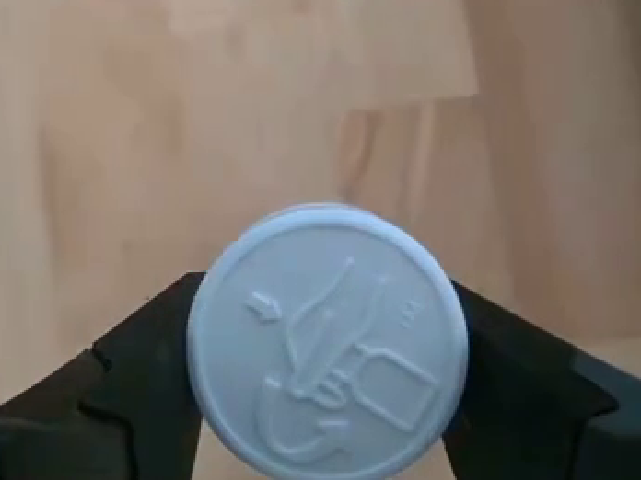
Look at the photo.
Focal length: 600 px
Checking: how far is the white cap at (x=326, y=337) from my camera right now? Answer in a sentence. The range from the camera to the white cap at (x=326, y=337) is 0.080 meters.
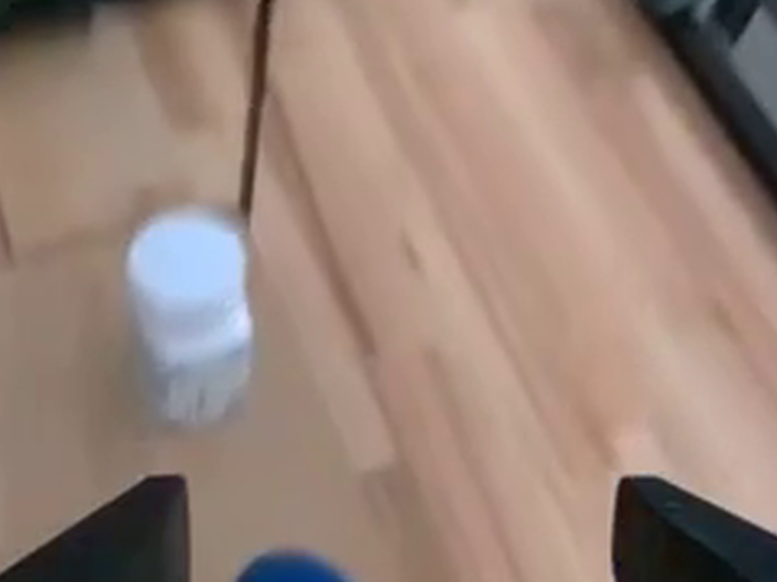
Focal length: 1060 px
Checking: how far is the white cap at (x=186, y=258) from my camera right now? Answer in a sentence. The range from the camera to the white cap at (x=186, y=258) is 0.358 meters.
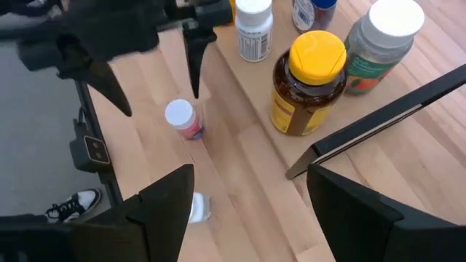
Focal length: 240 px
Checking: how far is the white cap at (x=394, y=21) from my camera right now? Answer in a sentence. The range from the camera to the white cap at (x=394, y=21) is 0.225 meters.
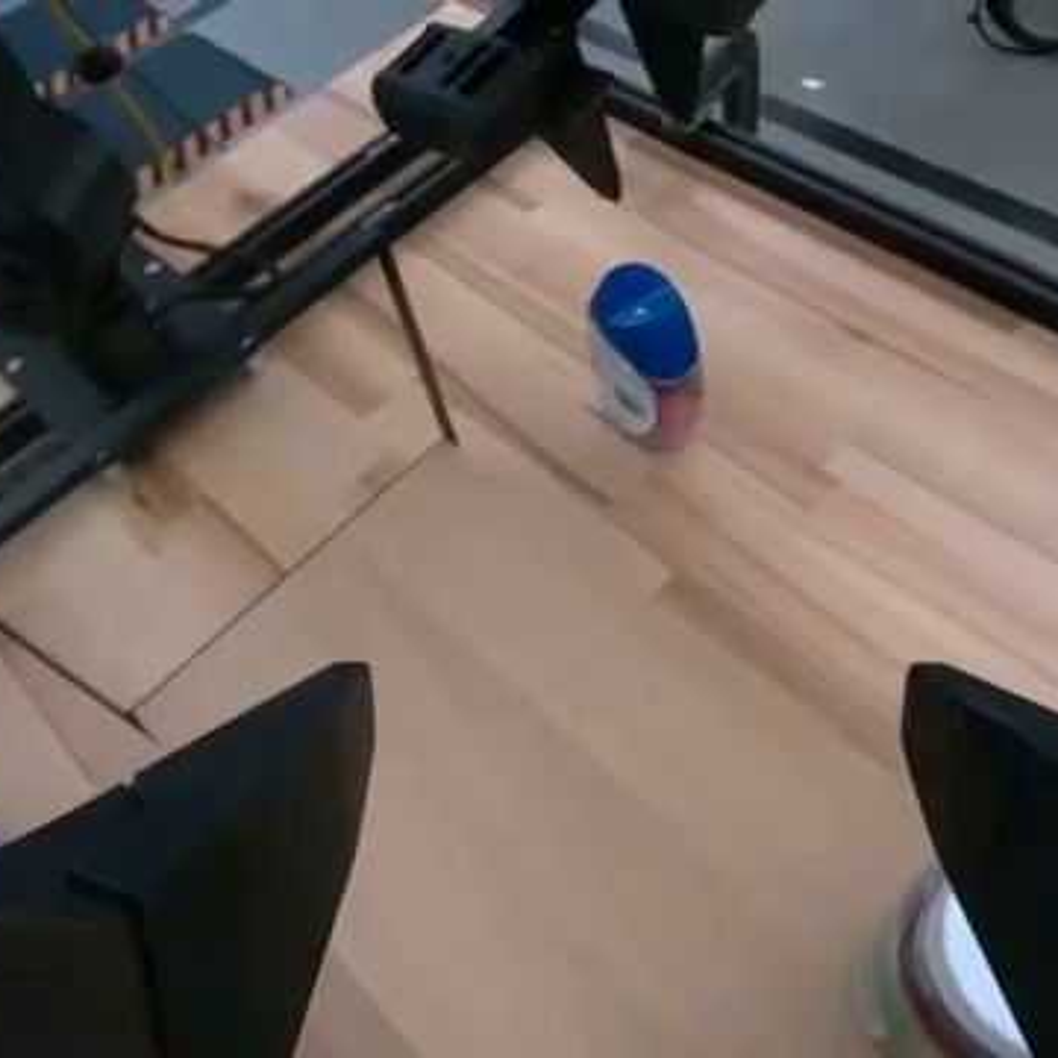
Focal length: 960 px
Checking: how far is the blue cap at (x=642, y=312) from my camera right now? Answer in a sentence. The range from the camera to the blue cap at (x=642, y=312) is 0.456 meters.
